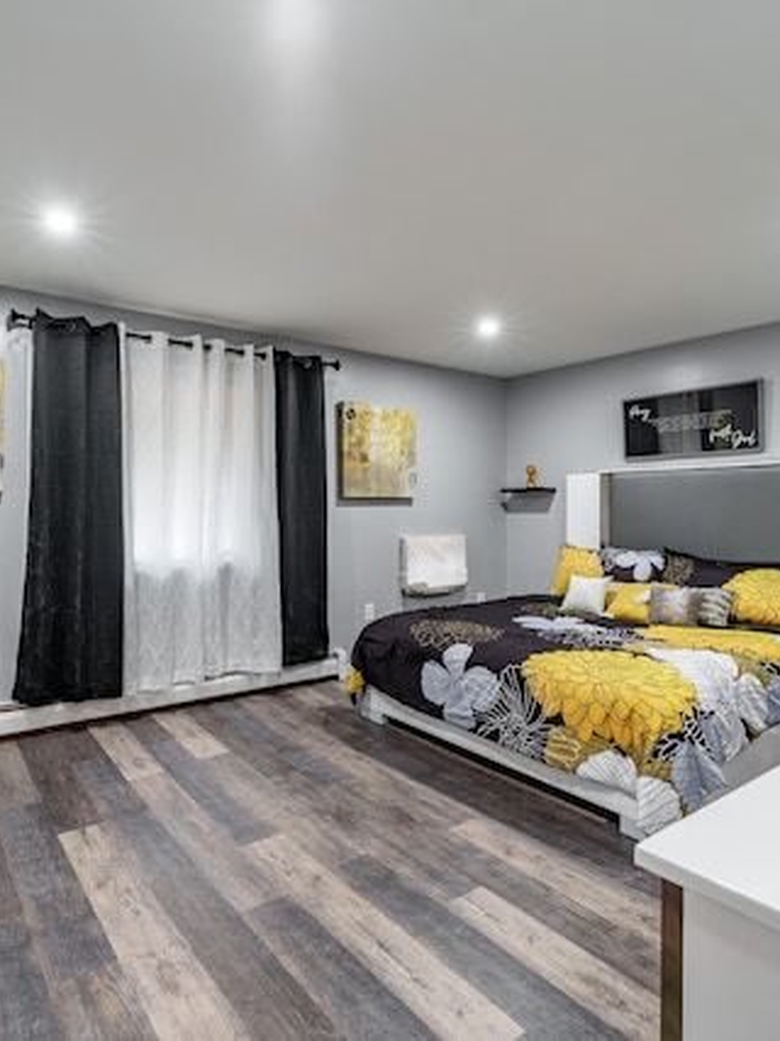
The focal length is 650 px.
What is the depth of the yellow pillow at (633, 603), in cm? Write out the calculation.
Opposite edges: (605, 607), (649, 607)
Physical size: about 26.1 cm
Size in pixels = 649 - 605 = 44 px
Depth = focal length * physical size / size in pixels = 650 * 26.1 / 44 = 385.6 cm
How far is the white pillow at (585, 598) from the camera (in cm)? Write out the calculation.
Opposite edges: (563, 595), (606, 595)
Physical size: about 26.6 cm
Size in pixels = 606 - 563 = 43 px
Depth = focal length * physical size / size in pixels = 650 * 26.6 / 43 = 402.1 cm
